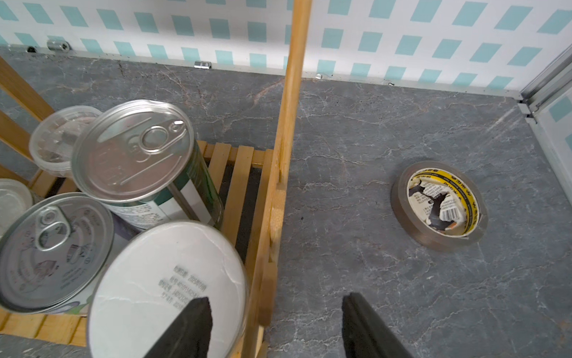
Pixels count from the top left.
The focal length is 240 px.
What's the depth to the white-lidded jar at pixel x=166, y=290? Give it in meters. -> 0.137 m
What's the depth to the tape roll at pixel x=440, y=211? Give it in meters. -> 0.301 m
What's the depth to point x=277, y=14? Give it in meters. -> 0.374 m
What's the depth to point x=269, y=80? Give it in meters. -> 0.400 m
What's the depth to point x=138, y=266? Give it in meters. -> 0.143 m
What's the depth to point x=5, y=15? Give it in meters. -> 0.388 m
